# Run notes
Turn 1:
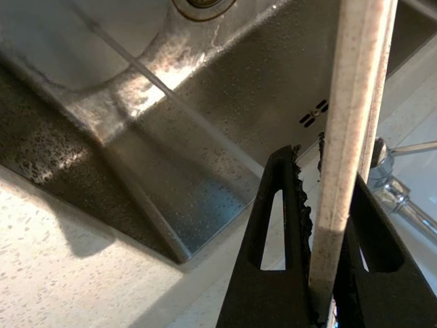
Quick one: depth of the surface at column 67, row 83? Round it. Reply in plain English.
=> The surface at column 67, row 83 is at a depth of 16 in.
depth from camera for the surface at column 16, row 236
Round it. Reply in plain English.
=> The surface at column 16, row 236 sits 8 in from the camera.
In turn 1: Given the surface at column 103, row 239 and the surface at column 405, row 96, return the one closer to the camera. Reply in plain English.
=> Out of the surface at column 103, row 239 and the surface at column 405, row 96, closest to the camera is the surface at column 103, row 239.
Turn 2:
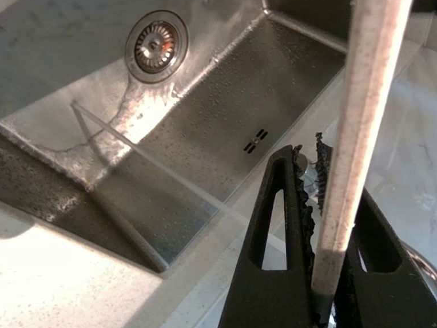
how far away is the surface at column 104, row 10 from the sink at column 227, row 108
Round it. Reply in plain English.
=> A string stretched from the sink at column 227, row 108 to the surface at column 104, row 10 would measure 9 in.
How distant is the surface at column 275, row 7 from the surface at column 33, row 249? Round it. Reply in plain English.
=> A straight line from the surface at column 33, row 249 to the surface at column 275, row 7 would be 23 in long.
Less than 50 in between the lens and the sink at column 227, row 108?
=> yes
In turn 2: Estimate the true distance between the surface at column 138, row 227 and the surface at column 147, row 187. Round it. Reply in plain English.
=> The distance from the surface at column 138, row 227 to the surface at column 147, row 187 is 3 in.
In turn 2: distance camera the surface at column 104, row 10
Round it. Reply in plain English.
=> In camera coordinates, the surface at column 104, row 10 has a depth of 20 in.
